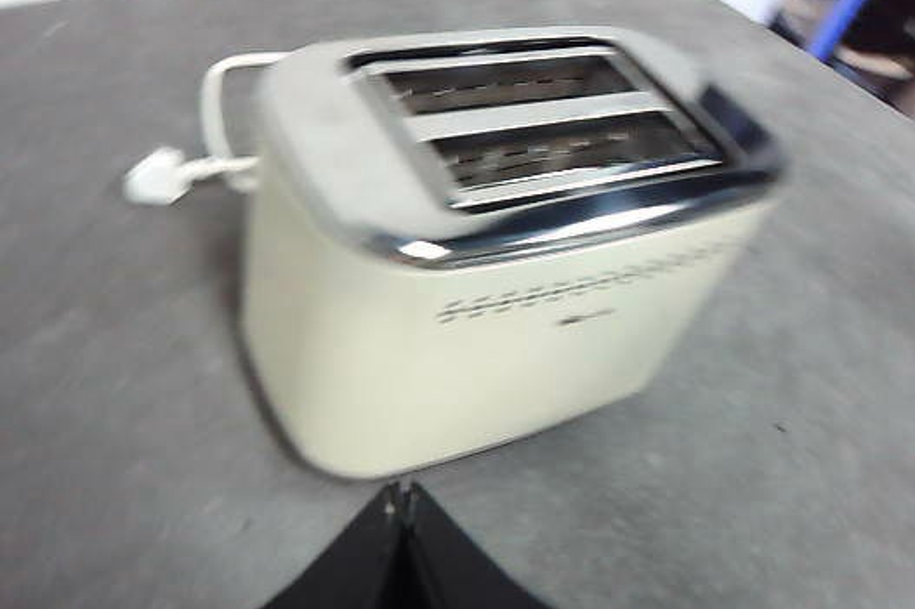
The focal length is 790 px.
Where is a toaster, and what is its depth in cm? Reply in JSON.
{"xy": [499, 217], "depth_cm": 31.0}
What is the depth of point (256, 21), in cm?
74.7
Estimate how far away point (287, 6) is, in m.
0.778
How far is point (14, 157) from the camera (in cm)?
56.4
